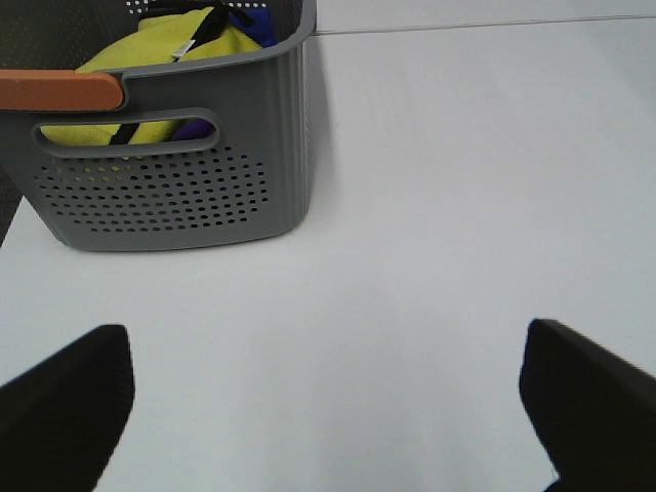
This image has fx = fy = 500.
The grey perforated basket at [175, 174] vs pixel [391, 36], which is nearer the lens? The grey perforated basket at [175, 174].
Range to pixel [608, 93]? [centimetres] Roughly 55.5 centimetres.
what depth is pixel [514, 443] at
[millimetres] Roughly 330 millimetres.
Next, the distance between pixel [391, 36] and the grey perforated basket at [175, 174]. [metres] Roughly 0.396 metres.
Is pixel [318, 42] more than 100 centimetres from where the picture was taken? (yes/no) No.
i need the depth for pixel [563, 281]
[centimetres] Roughly 40.3 centimetres.
